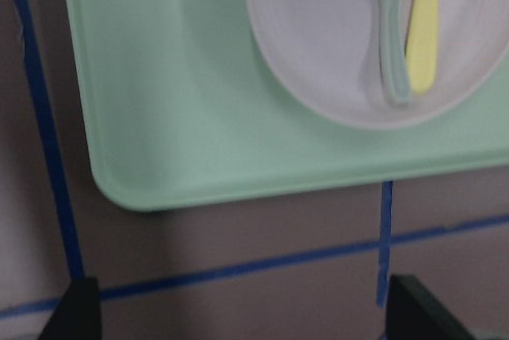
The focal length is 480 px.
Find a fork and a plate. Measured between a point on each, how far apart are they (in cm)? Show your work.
Fork: at (424, 23), depth ~ 30.3 cm
Plate: at (313, 23), depth ~ 29.3 cm
Gap in the image plane ~ 7.3 cm
Depth gap = 30.3 - 29.3 = 1.0 cm
Distance = sqrt(gap in the image plane**2 + depth gap**2) = sqrt(7.3**2 + 1.0**2) = 7.4 cm
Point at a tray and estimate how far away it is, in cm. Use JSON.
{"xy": [168, 84], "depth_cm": 28.5}
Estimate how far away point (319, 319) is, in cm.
37.1
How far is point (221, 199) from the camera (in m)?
0.317
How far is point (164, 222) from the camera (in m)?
0.316
